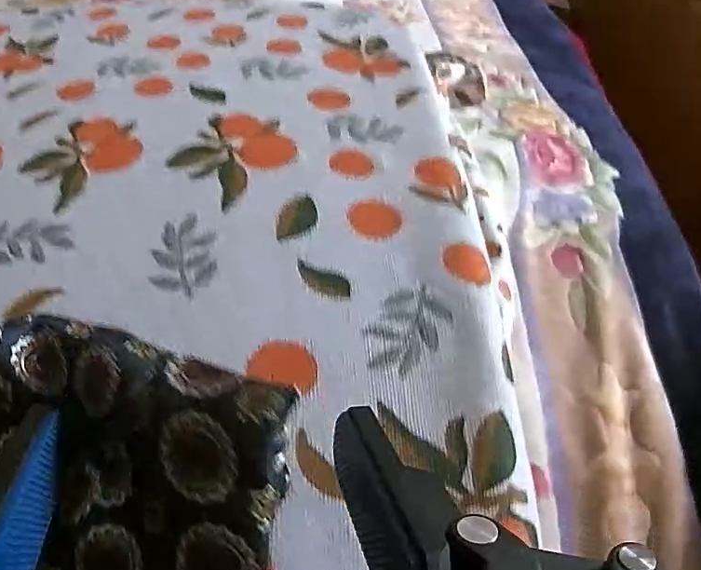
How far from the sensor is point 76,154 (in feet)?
0.74

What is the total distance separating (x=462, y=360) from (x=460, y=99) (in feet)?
2.03

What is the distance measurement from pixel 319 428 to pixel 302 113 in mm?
154

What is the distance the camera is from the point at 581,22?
1.64 metres

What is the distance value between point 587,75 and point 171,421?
1.01 m

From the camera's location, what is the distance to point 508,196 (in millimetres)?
636

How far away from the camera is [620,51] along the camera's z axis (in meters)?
1.44

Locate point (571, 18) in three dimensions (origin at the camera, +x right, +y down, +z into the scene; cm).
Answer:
(78.5, -85.7, 170.4)

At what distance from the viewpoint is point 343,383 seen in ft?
0.55

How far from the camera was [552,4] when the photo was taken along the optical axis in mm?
1712

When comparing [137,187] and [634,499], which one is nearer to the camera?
[137,187]

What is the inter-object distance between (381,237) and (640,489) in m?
0.36

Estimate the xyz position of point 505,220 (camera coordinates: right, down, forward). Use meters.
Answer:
(0.168, -0.067, 0.610)

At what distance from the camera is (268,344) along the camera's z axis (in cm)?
17.1

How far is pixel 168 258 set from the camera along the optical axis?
0.19 metres

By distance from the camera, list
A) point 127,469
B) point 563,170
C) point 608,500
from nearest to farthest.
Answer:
point 127,469 → point 608,500 → point 563,170

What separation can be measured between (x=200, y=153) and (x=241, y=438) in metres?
0.16

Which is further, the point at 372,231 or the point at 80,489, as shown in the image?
the point at 372,231

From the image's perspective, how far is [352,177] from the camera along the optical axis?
229 millimetres

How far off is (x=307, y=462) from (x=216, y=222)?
95 millimetres

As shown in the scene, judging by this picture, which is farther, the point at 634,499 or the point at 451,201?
the point at 634,499

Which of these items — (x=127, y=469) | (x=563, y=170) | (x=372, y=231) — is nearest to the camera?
(x=127, y=469)

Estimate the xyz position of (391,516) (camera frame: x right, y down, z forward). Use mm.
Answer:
(8, 36, 86)
